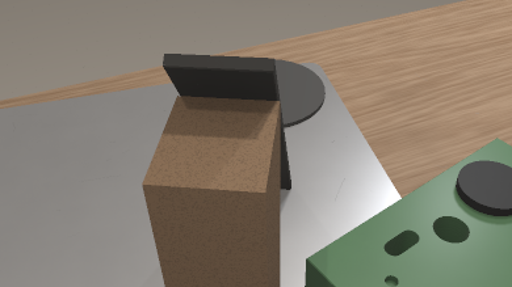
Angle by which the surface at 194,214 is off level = 90 degrees
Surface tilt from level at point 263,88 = 57 degrees
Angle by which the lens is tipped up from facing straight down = 50 degrees
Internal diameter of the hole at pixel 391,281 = 0.7 cm
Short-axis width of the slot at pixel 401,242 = 1.1 cm
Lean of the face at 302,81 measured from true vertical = 90 degrees
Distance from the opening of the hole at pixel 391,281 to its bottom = 0.4 cm
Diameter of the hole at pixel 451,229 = 2.1 cm
